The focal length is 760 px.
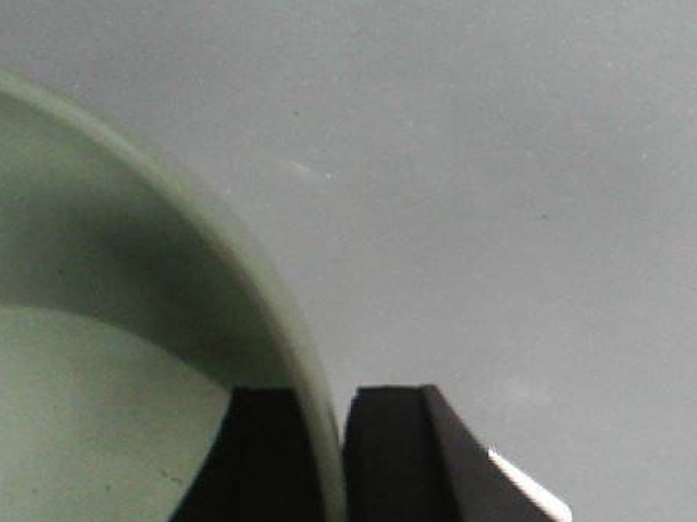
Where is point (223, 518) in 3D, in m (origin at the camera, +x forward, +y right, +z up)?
(0.082, -0.013, -0.028)

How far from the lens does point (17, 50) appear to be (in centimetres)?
20.7

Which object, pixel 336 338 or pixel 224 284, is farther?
pixel 336 338

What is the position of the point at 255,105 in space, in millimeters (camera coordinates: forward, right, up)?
(201, -25, 41)

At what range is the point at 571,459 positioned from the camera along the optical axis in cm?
20.4

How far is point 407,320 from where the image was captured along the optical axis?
0.204m

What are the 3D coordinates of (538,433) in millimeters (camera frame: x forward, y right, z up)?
(204, 50, -45)

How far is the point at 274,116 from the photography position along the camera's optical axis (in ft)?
0.659

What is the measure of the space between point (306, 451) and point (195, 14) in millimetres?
144

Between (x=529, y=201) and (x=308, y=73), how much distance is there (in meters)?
0.067

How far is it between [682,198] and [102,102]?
154 mm

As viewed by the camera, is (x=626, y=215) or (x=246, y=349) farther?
(x=626, y=215)

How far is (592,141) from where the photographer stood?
0.198 meters

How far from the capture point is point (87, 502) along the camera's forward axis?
0.480 ft

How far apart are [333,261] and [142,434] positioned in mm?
74

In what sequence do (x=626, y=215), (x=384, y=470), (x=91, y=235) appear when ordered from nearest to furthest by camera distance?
1. (x=384, y=470)
2. (x=91, y=235)
3. (x=626, y=215)

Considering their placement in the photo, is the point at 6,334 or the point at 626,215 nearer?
the point at 6,334

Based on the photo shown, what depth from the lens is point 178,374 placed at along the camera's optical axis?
14.8cm

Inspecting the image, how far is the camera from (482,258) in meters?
0.202

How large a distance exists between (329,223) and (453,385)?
54mm

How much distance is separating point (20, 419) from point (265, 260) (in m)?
0.071

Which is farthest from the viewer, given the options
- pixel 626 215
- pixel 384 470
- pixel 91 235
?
pixel 626 215

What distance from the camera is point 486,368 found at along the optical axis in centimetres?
20.4
